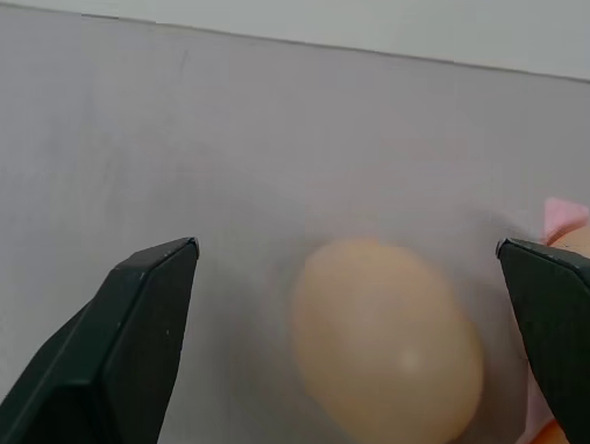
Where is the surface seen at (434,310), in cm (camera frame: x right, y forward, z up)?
(2.8, 9.2, -1.8)

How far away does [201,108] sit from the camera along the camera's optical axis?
145 millimetres

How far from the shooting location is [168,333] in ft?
0.270

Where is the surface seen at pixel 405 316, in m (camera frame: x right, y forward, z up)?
(0.022, 0.091, -0.019)

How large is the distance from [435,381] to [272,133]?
0.287ft

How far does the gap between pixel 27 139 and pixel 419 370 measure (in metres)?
0.121

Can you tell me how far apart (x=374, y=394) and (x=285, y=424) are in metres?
0.024

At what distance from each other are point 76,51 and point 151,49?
0.023 metres

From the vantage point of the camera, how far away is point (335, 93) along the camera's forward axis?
0.509ft

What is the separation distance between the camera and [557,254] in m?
0.085

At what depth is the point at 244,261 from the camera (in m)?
0.123

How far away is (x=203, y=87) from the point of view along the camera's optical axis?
0.486ft

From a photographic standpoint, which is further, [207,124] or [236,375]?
[207,124]

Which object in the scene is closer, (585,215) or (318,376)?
(318,376)

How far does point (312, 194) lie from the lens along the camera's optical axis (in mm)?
137

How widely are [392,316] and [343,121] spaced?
0.079 m

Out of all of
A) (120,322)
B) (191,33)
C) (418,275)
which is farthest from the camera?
(191,33)

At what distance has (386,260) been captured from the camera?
3.92 inches

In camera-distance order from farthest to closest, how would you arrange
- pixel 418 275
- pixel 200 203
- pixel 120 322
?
1. pixel 200 203
2. pixel 418 275
3. pixel 120 322

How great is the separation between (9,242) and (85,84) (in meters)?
0.054

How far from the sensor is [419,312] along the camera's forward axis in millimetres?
92

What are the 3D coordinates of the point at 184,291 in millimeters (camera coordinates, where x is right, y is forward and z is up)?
(-23, 95, -15)
